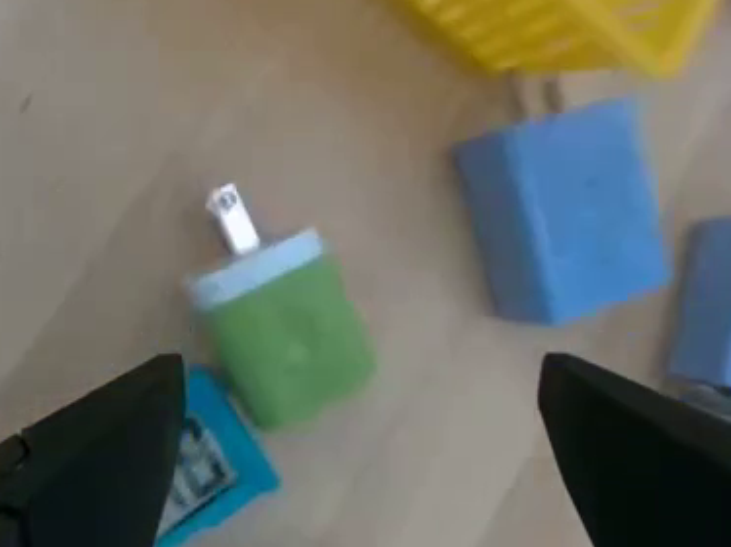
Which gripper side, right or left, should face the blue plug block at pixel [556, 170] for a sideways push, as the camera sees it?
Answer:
right
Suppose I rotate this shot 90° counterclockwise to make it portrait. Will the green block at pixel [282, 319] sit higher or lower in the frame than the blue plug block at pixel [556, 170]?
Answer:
lower
